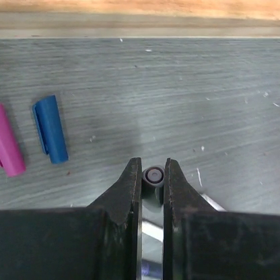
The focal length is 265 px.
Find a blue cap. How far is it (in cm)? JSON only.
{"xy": [50, 128], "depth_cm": 16.0}
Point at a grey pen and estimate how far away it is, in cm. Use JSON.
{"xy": [154, 176], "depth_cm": 12.6}
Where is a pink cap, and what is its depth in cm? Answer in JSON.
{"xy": [2, 140], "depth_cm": 14.9}
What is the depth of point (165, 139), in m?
0.21
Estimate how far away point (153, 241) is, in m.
0.21
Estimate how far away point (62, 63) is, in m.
0.17
